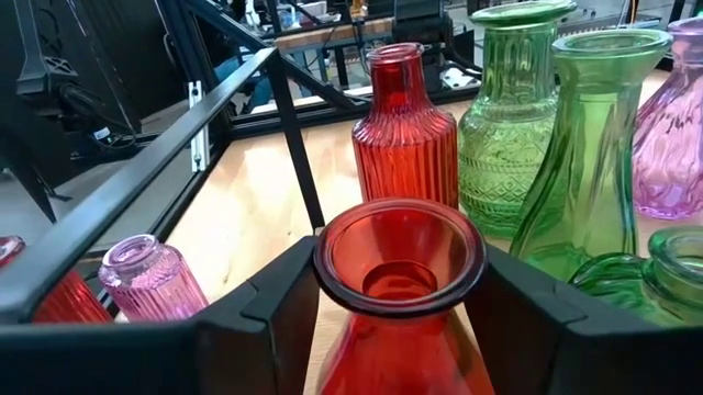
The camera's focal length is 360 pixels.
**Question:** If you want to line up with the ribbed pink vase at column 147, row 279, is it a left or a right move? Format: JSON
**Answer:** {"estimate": "left"}

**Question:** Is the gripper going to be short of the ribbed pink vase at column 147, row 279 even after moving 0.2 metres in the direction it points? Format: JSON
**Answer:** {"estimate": false}

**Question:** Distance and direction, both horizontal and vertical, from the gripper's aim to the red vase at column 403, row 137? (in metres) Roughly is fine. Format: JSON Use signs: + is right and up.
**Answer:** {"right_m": 0.02, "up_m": 0.02}

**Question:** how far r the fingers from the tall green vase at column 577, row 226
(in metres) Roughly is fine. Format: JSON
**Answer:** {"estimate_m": 0.10}

